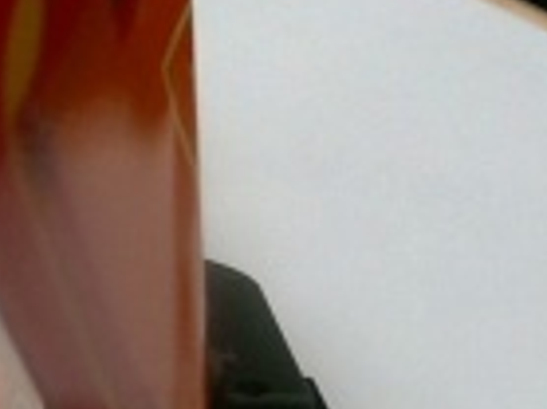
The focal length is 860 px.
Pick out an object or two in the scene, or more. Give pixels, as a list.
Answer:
- red bag (88, 214)

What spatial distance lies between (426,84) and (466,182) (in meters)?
0.089

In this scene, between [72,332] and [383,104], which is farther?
[383,104]

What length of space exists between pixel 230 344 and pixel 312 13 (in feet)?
1.670

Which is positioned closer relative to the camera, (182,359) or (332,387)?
(182,359)

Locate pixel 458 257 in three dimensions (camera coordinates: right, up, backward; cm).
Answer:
(8.0, -2.5, -40.9)

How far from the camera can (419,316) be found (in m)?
0.378

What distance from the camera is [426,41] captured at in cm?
55.7

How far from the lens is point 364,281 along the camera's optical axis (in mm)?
393

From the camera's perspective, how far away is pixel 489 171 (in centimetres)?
46.0

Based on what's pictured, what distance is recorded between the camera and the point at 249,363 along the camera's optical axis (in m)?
0.085

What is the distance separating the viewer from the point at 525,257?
412 millimetres

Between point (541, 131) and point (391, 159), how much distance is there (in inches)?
3.21

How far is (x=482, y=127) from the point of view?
489 millimetres

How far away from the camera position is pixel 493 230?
0.425 metres

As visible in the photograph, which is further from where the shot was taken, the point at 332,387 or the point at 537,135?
the point at 537,135

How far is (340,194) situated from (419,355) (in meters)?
0.105

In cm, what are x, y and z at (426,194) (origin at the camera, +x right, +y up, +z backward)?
(7.1, 0.4, -44.2)
